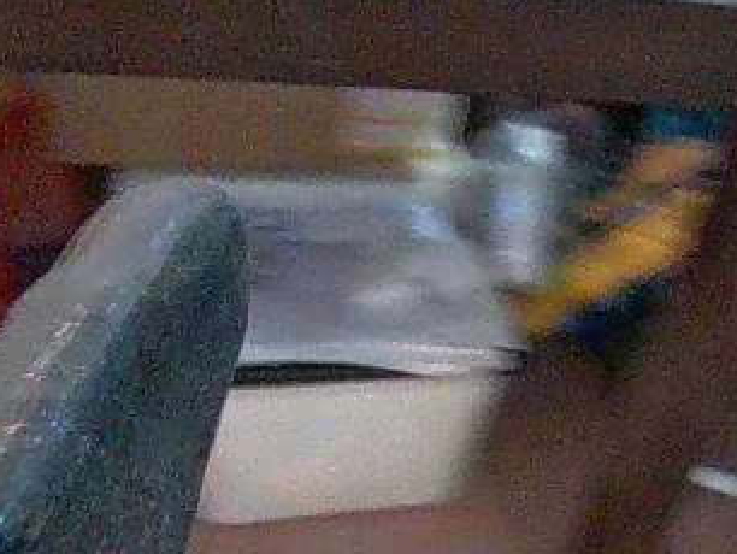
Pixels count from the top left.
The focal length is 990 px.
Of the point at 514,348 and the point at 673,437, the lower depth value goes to the point at 673,437.
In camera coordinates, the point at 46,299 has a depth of 7.8 cm.
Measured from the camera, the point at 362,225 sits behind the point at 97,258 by 98.9 cm.
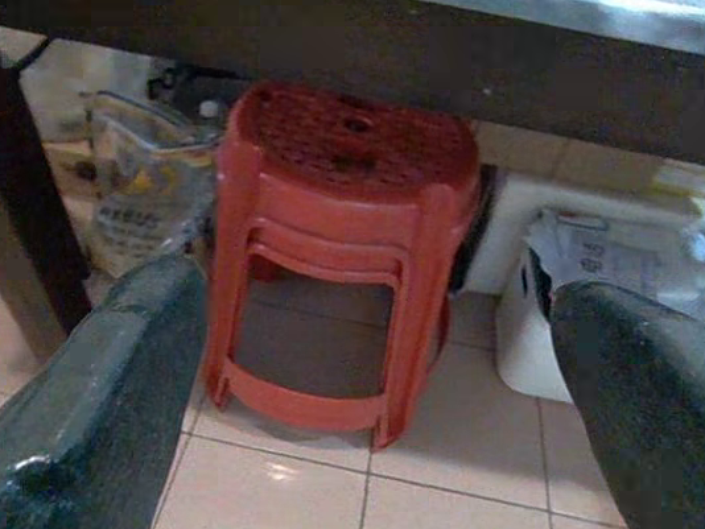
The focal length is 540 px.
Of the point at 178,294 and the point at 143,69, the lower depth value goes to the point at 178,294.
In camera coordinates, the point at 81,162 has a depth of 100.1 cm.
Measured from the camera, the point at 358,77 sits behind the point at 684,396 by 28.1 cm.
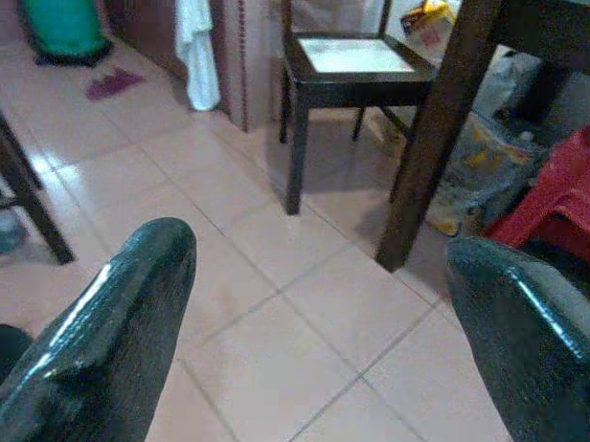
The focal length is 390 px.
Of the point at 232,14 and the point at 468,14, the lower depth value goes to the point at 468,14.
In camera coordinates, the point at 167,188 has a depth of 123.3 cm.
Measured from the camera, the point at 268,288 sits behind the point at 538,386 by 93.4 cm.
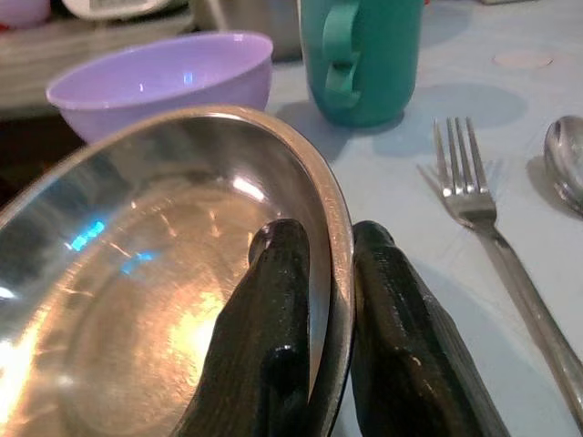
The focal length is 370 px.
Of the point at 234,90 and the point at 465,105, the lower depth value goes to the point at 234,90.
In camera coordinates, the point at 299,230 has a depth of 8.6 cm.
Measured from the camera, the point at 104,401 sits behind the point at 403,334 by 6.4 cm.
